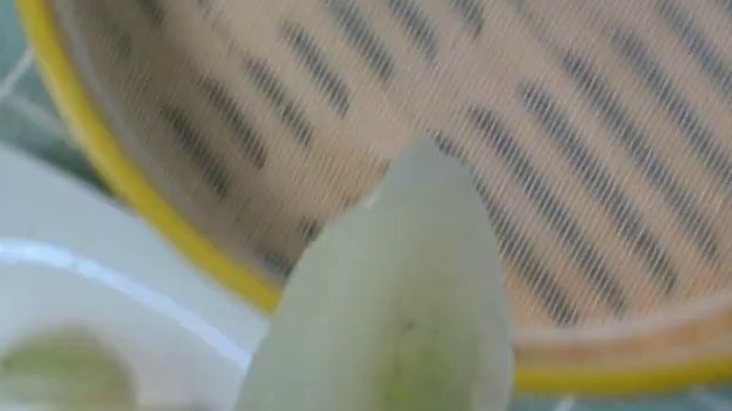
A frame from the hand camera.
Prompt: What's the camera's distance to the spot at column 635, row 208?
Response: 28.4 centimeters

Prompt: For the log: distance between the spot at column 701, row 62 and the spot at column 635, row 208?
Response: 4.2 centimeters

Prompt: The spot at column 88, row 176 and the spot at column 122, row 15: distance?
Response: 5.1 centimeters

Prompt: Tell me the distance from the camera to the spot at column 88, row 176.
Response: 31.0 centimeters

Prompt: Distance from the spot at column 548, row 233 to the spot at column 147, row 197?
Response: 10.7 centimeters

